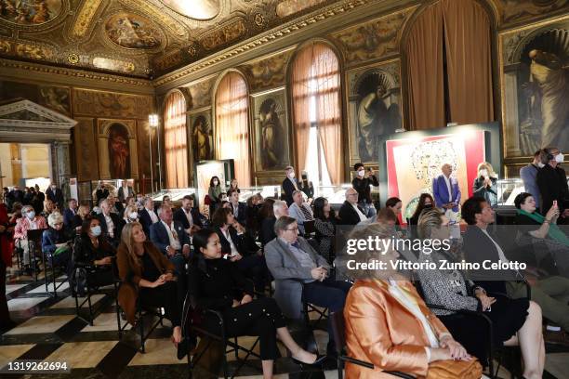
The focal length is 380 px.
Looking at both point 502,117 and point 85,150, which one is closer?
point 502,117

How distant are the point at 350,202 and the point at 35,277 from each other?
230 inches

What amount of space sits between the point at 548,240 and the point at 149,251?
407cm

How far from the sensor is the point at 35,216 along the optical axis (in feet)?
26.1

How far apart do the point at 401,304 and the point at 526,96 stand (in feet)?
26.7

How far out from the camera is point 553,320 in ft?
10.3

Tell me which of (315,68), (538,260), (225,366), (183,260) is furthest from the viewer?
(315,68)

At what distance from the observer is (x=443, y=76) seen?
31.2 ft

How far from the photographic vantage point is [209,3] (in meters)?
13.6

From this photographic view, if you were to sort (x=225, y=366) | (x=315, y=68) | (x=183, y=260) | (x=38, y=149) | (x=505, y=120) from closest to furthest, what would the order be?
(x=225, y=366), (x=183, y=260), (x=505, y=120), (x=315, y=68), (x=38, y=149)

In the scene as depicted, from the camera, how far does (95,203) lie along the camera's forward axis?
14.8m

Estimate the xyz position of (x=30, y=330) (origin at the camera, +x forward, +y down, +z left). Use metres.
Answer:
(4.51, 1.66, 2.99)

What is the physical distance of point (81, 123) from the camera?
53.4 feet

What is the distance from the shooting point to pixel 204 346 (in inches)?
151

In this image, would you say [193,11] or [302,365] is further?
[193,11]

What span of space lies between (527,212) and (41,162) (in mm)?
25129

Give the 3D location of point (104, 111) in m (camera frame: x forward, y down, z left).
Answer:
(16.91, -3.42, 7.93)

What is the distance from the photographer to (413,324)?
209 centimetres

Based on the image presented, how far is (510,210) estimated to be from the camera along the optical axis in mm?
7027

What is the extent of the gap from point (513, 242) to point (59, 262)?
6381 mm

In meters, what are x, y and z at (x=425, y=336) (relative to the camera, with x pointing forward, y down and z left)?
(2.09, 0.80, -0.77)

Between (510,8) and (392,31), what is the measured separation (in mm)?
2756

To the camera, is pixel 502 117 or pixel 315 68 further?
pixel 315 68
